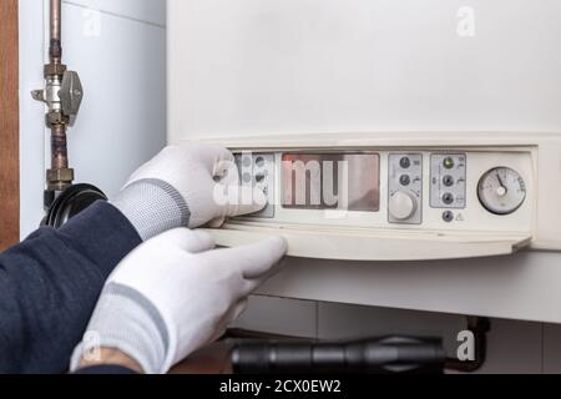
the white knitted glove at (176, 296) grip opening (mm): 98
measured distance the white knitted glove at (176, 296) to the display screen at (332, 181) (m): 0.225
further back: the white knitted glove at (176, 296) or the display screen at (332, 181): display screen
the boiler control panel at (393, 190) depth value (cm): 90.6
